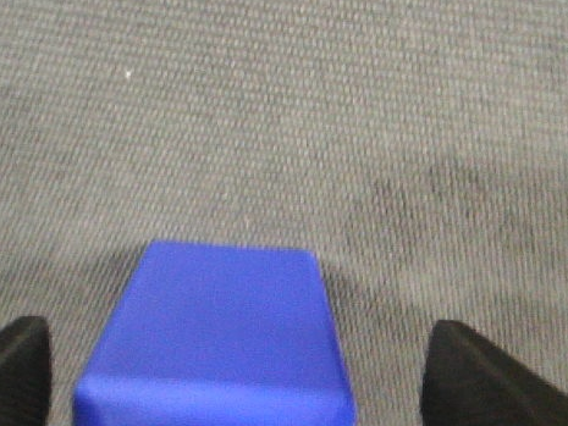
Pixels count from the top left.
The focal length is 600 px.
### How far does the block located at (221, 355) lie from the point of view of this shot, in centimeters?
11 cm

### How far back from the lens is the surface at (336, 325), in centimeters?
17 cm

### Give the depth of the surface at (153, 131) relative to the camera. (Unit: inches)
6 in

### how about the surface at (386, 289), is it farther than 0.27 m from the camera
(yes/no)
No

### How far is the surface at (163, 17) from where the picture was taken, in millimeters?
153 mm

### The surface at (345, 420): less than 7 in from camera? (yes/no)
Yes

